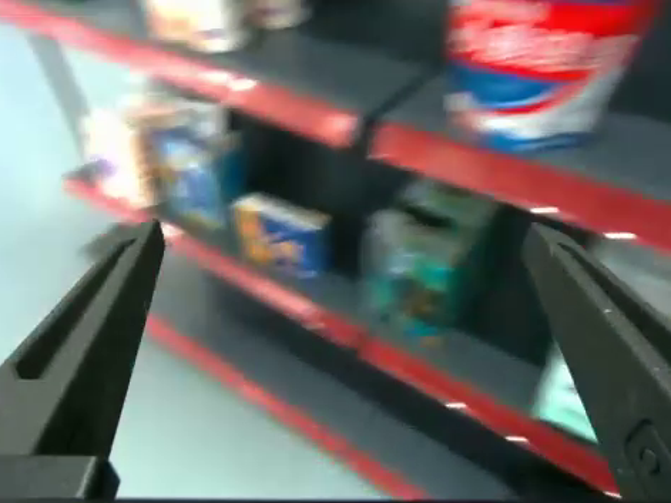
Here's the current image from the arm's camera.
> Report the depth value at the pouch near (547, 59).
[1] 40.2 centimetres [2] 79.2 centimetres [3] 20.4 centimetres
1
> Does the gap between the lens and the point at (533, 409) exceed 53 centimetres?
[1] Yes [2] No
1
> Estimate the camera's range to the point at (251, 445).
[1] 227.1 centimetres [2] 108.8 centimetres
2
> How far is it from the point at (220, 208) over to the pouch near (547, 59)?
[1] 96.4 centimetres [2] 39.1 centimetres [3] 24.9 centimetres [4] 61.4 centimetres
4
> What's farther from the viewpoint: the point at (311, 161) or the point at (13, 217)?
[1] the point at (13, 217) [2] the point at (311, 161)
1
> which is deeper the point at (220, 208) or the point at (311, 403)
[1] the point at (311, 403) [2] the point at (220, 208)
1
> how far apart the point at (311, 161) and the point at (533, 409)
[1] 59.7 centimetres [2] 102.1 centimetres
1
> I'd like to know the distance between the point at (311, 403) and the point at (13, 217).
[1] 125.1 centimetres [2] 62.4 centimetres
1
